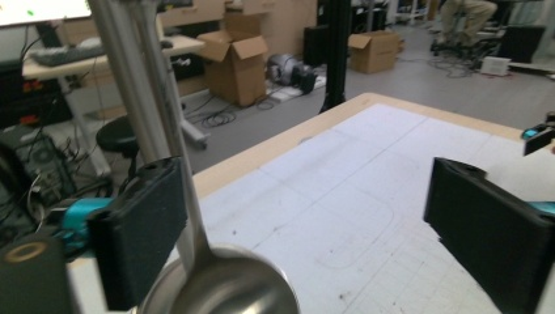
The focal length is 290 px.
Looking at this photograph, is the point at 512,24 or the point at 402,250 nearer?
the point at 402,250

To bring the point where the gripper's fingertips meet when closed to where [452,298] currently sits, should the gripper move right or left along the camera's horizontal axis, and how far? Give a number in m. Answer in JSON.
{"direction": "right", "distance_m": 0.169}

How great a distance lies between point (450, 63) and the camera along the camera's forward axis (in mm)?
3630

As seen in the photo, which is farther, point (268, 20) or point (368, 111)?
point (268, 20)

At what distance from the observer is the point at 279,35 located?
329.4 cm

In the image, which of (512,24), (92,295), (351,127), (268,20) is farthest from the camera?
(512,24)

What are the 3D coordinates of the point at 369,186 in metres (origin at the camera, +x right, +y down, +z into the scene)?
(0.145, 0.046, 0.446)

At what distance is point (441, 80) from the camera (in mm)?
3087

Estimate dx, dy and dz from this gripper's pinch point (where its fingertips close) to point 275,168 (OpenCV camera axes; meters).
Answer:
(-0.013, 0.012, 0.385)

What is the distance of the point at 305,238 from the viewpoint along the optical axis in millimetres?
361

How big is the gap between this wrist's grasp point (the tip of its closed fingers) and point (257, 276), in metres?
0.22

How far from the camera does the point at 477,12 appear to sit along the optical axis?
391.3 cm

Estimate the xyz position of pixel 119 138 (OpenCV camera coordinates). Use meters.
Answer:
(-0.591, -0.072, 1.058)

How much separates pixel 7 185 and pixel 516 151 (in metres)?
1.68

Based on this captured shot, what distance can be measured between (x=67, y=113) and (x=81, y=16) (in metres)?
1.24

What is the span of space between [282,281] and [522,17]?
4.84m

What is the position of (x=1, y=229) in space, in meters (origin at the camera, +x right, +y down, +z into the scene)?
(-1.143, 0.301, 1.172)

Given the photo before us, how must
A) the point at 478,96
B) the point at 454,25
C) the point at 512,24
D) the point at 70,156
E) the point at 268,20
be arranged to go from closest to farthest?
the point at 70,156 < the point at 478,96 < the point at 268,20 < the point at 512,24 < the point at 454,25

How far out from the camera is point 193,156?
185.6 cm

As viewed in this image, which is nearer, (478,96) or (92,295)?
(92,295)

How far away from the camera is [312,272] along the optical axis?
320 mm

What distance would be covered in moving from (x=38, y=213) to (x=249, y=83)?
66.85 inches

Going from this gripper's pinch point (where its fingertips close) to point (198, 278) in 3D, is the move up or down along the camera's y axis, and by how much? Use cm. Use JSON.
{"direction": "down", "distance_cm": 11.2}

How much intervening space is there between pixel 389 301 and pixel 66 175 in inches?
64.16

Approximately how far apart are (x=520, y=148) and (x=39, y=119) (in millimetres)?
2819

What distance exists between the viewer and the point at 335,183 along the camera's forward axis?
1.496 feet

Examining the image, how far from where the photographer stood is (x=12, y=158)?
1237 millimetres
